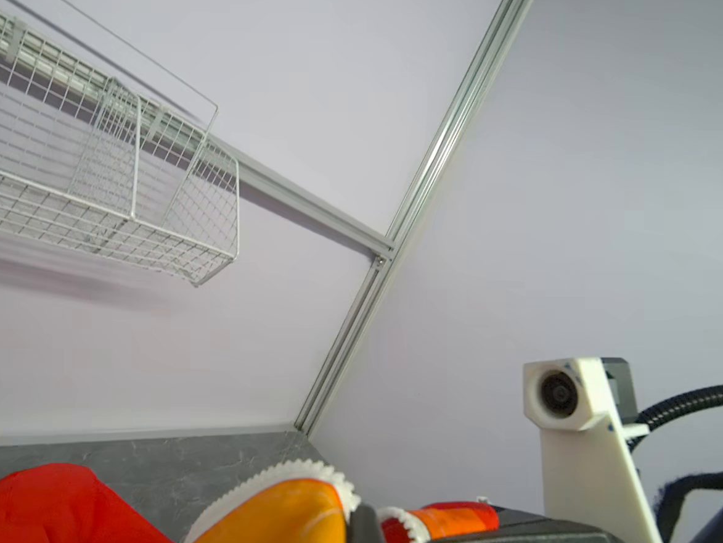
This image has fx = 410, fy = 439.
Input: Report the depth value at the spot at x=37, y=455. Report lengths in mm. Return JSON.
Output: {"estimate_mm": 440}
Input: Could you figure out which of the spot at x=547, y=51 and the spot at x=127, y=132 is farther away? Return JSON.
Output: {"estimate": "spot at x=547, y=51"}
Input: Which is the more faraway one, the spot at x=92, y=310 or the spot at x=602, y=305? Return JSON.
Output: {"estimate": "spot at x=602, y=305"}
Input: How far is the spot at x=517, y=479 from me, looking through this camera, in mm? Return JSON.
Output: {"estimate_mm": 629}
